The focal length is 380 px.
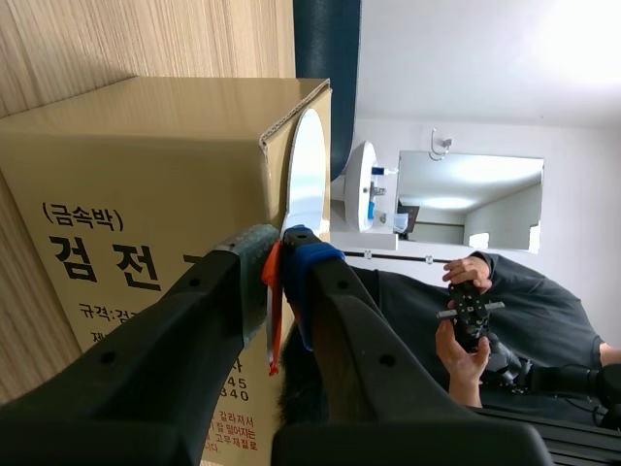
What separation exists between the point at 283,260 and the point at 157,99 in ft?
0.318

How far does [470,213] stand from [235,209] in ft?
10.465

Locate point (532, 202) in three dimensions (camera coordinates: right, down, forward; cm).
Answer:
(140.7, -18.3, 245.6)

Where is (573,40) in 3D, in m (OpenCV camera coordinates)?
(1.078, -0.797, 1.569)

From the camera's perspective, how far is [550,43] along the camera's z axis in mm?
1609

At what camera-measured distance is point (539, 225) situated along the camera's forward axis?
237.1 centimetres

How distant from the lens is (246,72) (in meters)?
0.342

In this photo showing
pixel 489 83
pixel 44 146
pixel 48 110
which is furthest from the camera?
pixel 489 83

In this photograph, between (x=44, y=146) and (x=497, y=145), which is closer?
(x=44, y=146)

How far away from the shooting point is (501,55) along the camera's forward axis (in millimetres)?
1741

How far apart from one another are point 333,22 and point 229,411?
51.3cm

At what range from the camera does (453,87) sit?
2085 mm

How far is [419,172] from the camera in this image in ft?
8.972

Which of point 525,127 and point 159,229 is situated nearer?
point 159,229

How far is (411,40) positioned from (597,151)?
1.472 m

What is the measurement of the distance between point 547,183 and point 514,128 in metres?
0.402

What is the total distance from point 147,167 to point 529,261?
2.661 metres

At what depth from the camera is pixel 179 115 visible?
13.0cm

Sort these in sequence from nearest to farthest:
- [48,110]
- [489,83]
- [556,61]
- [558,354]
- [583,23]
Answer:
[48,110]
[558,354]
[583,23]
[556,61]
[489,83]

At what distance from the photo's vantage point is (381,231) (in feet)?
8.181

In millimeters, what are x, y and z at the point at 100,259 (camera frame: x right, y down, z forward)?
(-80, 11, 140)

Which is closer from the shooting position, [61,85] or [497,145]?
[61,85]

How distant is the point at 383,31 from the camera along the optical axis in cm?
168.6
